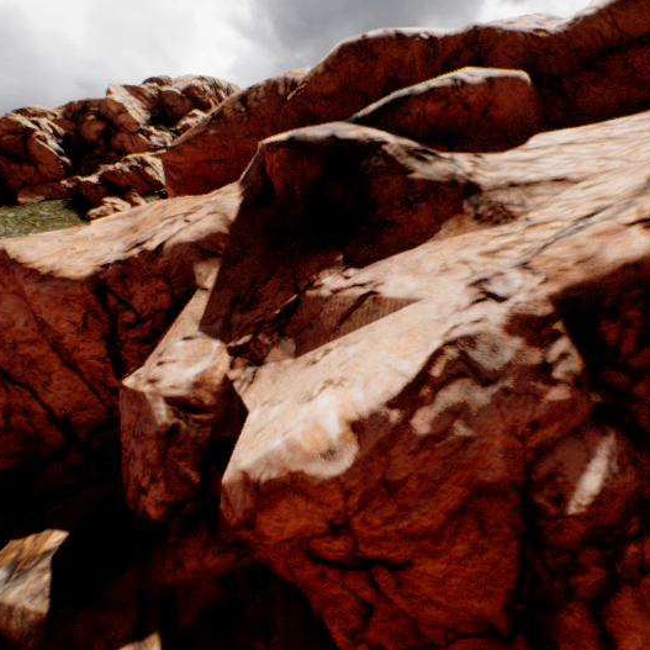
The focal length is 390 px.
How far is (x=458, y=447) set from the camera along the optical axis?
19.7 feet

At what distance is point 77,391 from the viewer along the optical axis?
56.4ft

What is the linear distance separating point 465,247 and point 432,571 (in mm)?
7293

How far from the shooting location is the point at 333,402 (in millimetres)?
7194

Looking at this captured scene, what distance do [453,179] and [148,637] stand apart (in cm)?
1388

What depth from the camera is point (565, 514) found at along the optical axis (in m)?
5.46

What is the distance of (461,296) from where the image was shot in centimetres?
824

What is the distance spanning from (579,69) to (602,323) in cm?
1577

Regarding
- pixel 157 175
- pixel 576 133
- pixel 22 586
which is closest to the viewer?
pixel 22 586

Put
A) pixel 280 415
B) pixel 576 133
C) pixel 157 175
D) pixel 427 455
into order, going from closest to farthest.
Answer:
pixel 427 455, pixel 280 415, pixel 576 133, pixel 157 175

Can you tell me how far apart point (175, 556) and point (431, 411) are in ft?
24.9

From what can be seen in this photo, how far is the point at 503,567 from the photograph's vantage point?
20.0 ft

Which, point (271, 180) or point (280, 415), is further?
point (271, 180)

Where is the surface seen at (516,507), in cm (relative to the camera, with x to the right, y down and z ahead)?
(291, 276, 589)

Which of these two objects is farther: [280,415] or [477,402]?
[280,415]

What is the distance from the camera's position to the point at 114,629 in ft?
30.2

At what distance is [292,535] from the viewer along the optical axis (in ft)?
21.9

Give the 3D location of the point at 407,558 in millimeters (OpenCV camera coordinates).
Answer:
(1376, 3825, 6535)

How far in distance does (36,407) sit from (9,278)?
566 cm

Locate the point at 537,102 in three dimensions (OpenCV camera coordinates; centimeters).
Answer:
(860, -899, 1519)

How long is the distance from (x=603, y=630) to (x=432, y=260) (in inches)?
304

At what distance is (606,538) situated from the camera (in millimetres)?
5329

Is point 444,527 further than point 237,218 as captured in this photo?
No
